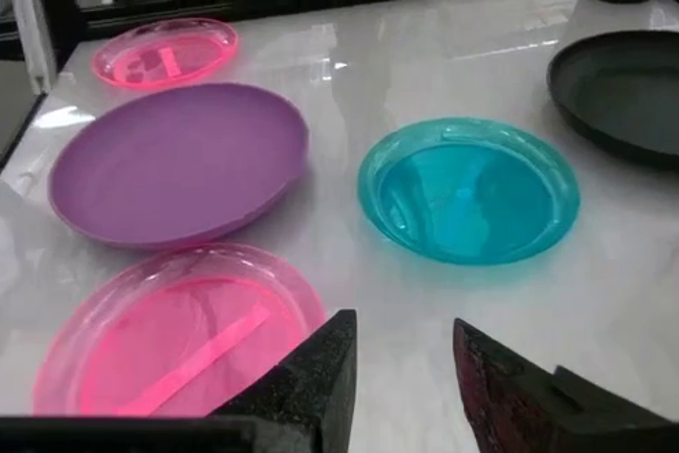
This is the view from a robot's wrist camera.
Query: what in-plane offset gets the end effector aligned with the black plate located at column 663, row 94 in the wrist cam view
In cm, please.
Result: 25.7 to the right and 4.7 up
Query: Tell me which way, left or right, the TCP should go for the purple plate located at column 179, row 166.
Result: left
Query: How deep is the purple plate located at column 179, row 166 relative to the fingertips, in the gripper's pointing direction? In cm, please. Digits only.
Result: 26.9
